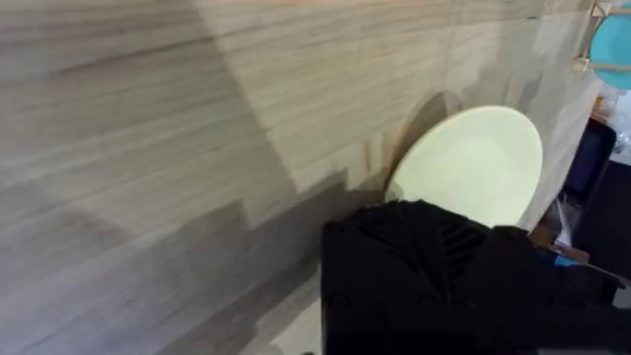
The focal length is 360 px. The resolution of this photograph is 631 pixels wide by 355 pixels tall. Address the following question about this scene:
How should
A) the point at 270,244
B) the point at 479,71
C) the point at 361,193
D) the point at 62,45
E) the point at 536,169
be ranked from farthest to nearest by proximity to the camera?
1. the point at 479,71
2. the point at 536,169
3. the point at 361,193
4. the point at 270,244
5. the point at 62,45

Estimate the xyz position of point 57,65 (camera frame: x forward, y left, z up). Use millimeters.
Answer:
(75, 53, 24)

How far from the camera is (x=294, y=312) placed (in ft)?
0.57

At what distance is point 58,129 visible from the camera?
7.8 cm

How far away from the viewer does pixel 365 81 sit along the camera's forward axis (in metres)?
0.15

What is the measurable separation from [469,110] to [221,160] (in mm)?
140

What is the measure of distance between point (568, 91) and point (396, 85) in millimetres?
500

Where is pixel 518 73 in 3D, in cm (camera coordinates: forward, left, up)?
(31.4, -18.0, 9.4)

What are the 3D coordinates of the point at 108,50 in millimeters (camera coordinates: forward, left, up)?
(80, 46, 29)

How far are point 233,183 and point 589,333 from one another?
0.12 meters

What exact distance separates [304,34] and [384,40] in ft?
0.16

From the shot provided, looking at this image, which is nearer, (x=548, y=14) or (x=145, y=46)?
(x=145, y=46)

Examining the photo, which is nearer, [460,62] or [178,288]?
[178,288]

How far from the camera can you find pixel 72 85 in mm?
78

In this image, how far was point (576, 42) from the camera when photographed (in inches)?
17.98

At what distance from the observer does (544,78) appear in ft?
1.29

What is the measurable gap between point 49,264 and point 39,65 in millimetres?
46

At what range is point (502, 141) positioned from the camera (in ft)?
0.67

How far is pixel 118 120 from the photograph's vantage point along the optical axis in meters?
0.09

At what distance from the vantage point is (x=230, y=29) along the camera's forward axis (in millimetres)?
100

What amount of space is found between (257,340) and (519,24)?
0.29 metres

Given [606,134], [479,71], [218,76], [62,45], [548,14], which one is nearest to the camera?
[62,45]

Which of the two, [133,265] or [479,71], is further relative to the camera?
[479,71]
